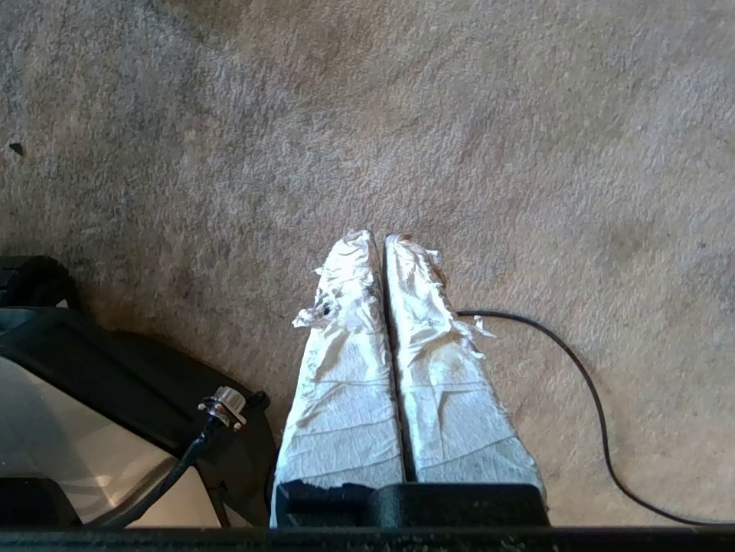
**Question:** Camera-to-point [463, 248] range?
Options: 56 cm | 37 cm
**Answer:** 56 cm

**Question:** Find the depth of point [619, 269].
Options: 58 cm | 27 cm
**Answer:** 58 cm

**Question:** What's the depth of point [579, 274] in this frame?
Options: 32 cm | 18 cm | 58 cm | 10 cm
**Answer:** 58 cm

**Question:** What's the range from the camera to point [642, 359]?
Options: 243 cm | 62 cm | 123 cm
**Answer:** 62 cm

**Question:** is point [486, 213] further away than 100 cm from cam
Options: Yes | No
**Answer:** No

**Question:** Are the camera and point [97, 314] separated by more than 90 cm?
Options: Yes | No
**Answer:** No

